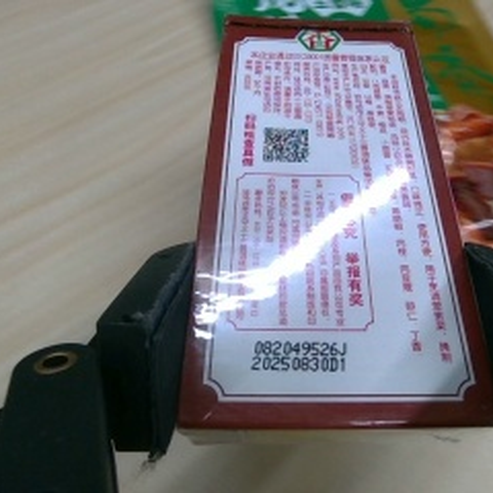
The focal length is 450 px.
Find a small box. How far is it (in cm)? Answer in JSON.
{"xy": [335, 344], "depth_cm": 7.5}
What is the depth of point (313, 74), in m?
0.110
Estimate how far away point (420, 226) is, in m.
0.088
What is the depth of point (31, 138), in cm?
20.1
